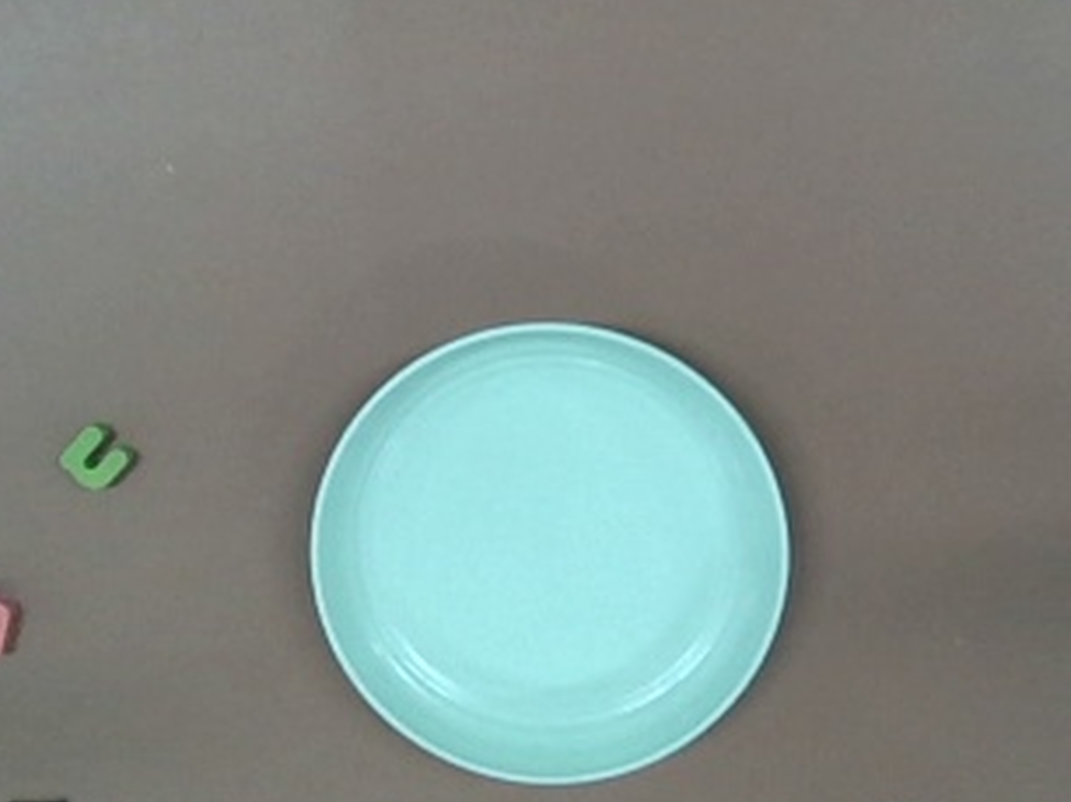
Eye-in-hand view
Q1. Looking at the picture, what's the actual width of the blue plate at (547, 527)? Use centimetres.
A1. Something like 19.7 cm.

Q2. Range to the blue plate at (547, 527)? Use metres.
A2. 0.580 m from the camera.

